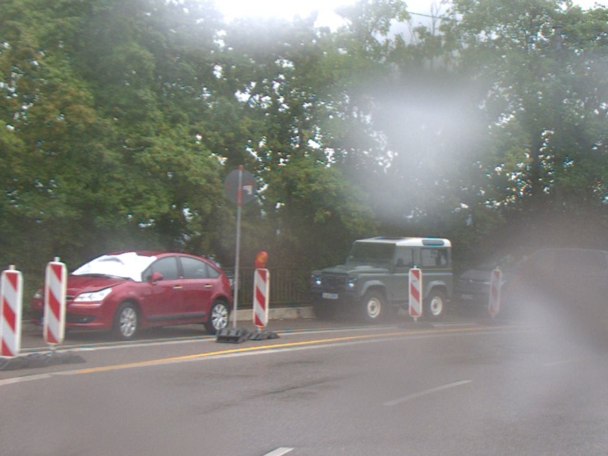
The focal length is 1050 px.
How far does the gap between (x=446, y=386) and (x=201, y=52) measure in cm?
1651

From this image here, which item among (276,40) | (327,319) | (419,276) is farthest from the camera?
(276,40)

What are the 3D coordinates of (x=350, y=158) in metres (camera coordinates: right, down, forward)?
(1.36, -1.91, 30.49)

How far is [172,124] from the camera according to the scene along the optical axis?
99.4ft

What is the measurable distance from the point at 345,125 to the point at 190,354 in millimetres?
12836

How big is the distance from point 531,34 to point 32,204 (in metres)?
19.2

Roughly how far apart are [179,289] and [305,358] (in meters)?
3.70

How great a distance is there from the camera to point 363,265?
1012 inches

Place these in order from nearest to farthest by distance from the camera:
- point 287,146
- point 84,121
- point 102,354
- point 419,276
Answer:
point 102,354, point 84,121, point 419,276, point 287,146

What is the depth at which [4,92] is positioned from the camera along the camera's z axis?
21.4 meters

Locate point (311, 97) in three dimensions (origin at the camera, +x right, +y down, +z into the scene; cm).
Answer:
(20, -359, 3053)

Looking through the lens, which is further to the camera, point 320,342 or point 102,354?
point 320,342

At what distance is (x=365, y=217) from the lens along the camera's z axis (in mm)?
27586

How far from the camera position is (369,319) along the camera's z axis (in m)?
24.4

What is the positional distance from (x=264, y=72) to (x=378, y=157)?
12.6 ft

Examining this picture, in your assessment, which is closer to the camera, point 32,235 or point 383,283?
point 32,235

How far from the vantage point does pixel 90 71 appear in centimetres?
2438

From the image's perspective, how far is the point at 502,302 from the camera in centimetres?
2777

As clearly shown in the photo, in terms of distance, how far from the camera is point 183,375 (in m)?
13.3

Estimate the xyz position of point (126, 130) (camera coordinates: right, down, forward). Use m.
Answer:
(-4.02, -2.10, 23.94)

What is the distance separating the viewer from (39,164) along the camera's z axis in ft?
72.5

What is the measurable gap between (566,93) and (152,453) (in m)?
26.1

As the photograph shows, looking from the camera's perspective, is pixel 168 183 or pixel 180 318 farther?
pixel 168 183
